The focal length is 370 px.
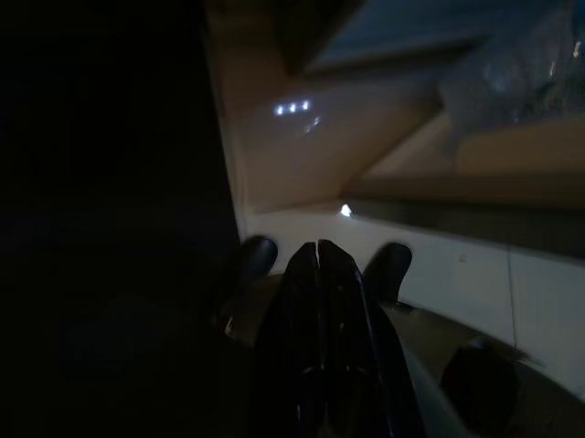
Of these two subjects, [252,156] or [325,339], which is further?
[252,156]

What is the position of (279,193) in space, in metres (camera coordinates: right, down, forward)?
(-0.030, -0.043, 0.673)

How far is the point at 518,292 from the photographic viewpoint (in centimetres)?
82.5

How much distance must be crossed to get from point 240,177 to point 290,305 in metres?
0.587

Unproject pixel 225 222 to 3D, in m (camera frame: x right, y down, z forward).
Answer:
(-0.122, 0.008, 0.644)

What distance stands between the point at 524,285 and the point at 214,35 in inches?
32.28

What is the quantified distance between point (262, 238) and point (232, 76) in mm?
286

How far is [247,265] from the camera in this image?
654 mm

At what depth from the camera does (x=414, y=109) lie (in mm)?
778

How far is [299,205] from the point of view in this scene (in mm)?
688

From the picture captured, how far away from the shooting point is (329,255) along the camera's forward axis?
93mm

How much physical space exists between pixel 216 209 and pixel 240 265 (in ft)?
0.346

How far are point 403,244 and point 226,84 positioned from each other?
447 mm

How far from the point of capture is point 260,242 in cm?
66.3

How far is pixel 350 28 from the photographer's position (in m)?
0.528

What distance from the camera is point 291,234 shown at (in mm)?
681

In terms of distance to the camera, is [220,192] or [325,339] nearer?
[325,339]

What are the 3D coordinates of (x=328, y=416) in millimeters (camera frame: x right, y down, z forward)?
(6, 36, 67)

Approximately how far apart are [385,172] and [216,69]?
361mm

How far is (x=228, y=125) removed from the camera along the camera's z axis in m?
0.642
